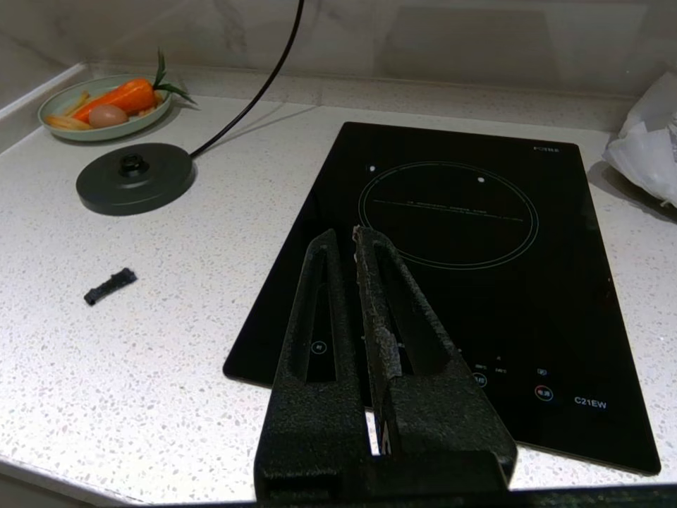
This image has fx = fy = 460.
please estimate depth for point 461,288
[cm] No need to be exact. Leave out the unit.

42

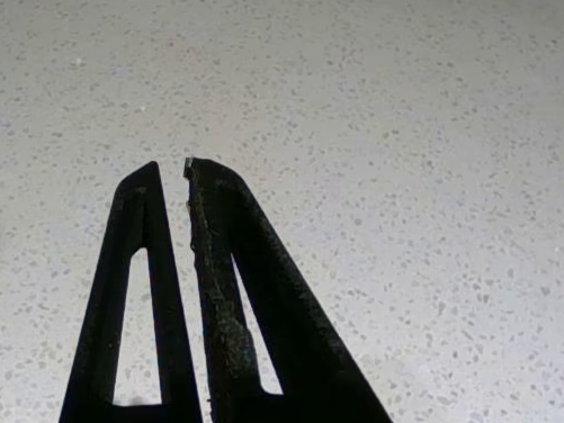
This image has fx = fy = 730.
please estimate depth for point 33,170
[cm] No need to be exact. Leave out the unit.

36

